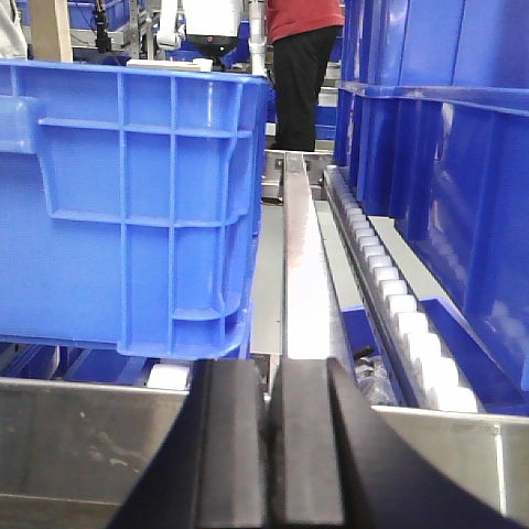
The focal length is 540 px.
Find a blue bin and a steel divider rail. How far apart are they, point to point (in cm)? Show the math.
Blue bin: at (88, 198), depth ~ 29.4 cm
Steel divider rail: at (300, 265), depth ~ 48.7 cm
Offset in the image plane ~ 13.5 cm
Depth offset = 48.7 - 29.4 = 19.3 cm
Distance = sqrt(offset in the image plane**2 + depth offset**2) = sqrt(13.5**2 + 19.3**2) = 23.6 cm
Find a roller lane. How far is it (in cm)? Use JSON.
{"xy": [397, 314], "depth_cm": 42.1}
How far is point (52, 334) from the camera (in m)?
0.320
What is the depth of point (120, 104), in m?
0.267
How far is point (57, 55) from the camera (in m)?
0.873
